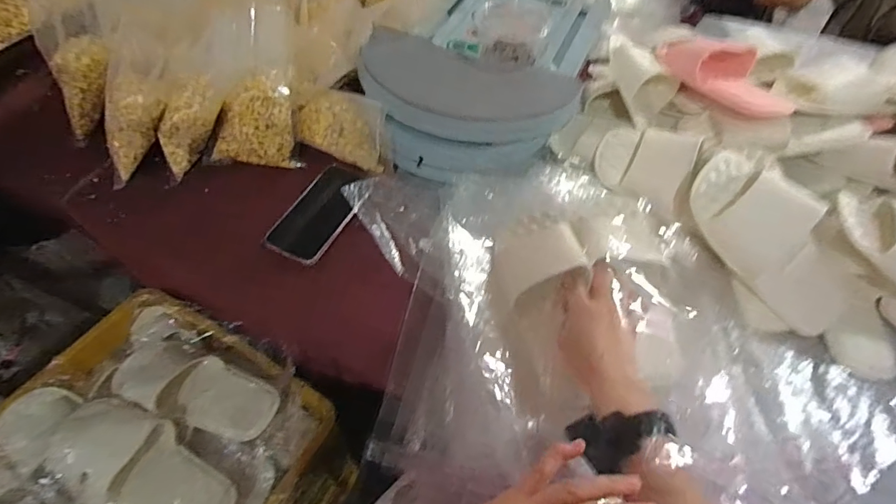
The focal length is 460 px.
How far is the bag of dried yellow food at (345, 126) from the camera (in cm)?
70.6
